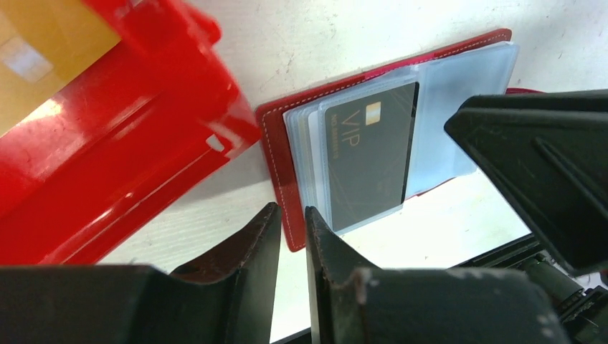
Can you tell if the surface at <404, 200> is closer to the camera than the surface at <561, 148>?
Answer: No.
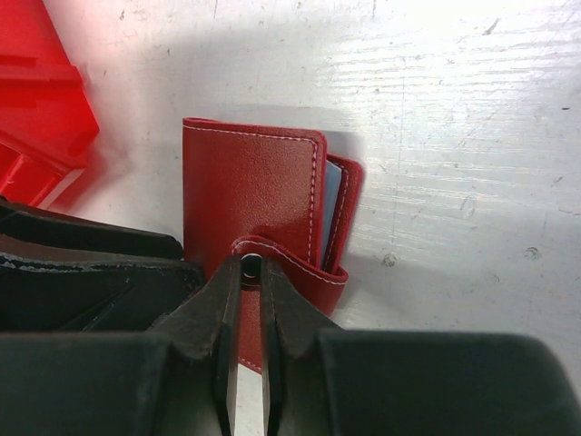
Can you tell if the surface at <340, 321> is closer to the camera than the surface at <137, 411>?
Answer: No.
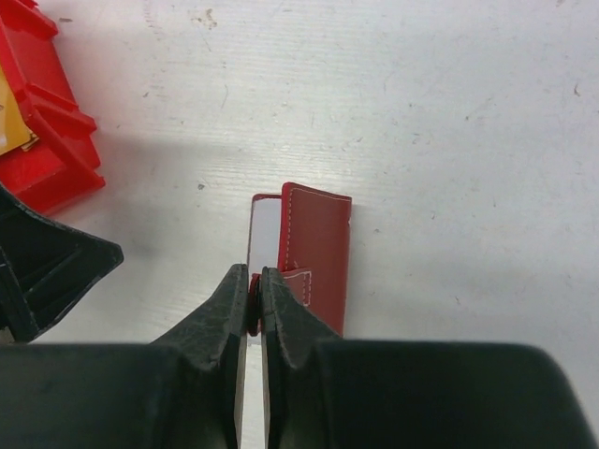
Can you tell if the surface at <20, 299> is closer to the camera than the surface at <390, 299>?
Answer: Yes.
